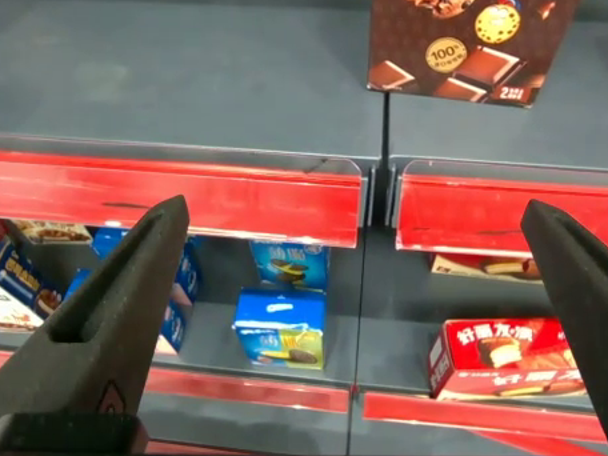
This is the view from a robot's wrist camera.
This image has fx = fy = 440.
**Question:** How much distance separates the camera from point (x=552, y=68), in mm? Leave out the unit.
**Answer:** 250

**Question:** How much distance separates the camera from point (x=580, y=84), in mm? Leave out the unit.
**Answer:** 240

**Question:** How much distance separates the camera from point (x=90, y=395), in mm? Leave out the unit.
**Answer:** 73

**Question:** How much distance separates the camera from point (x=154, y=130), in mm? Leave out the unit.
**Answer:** 240

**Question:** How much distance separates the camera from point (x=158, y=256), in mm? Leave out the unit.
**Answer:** 103

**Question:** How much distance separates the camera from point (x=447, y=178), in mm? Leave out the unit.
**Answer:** 211

